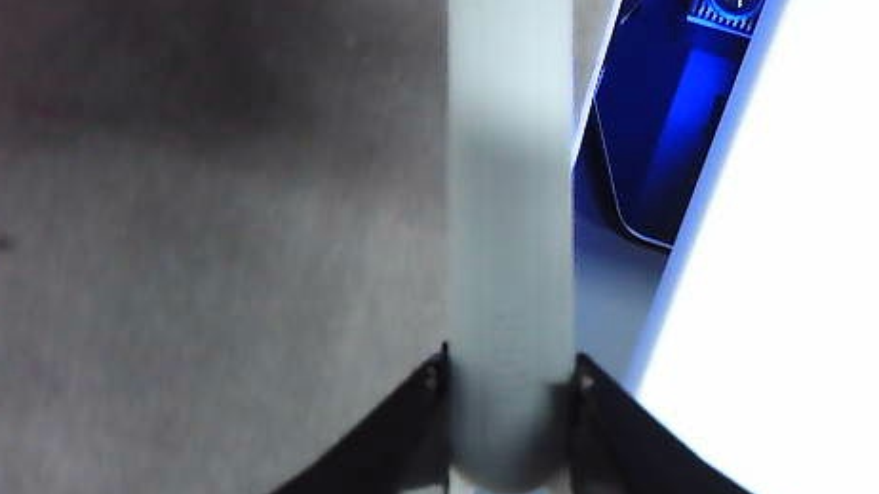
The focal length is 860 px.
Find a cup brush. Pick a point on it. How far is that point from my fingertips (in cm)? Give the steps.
Where the fingertips would meet: at (508, 384), depth ~ 13.3 cm
Cup brush: at (512, 133), depth ~ 11.5 cm
Forward = object depth - fingertip depth = 11.5 - 13.3 = -1.8 cm
Right of the fingertips ~ 0.1 cm
Down from the fingertips ~ -3.7 cm
Total distance = sqrt(forward**2 + right**2 + down**2) = sqrt((-1.8)**2 + 0.1**2 + (-3.7)**2) = 4.1 cm
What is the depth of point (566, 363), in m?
0.120
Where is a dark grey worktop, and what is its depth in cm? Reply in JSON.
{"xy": [136, 133], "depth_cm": 24.8}
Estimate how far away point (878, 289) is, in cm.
24.8
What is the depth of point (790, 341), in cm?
25.2
